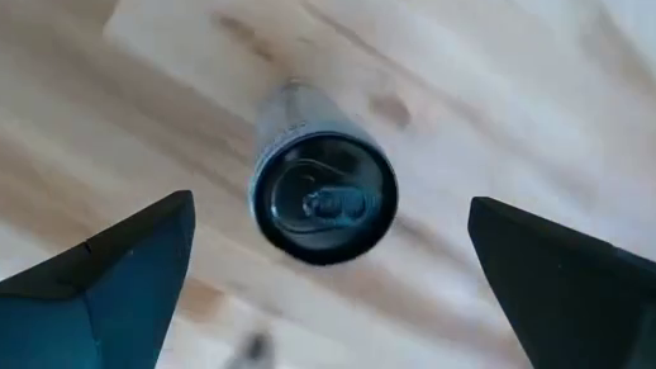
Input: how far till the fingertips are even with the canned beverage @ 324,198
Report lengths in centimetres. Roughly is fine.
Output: It's 4 centimetres.
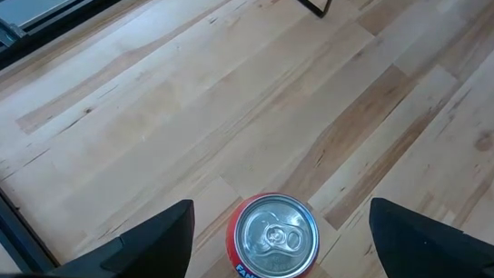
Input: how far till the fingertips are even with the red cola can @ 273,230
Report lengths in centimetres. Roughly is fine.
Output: It's 7 centimetres.
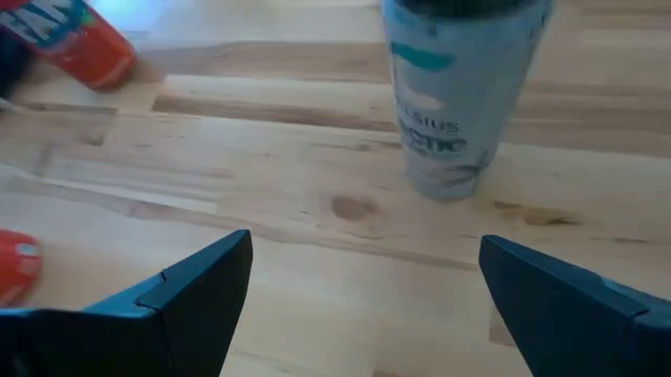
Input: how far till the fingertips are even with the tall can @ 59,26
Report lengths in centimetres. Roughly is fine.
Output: It's 22 centimetres.
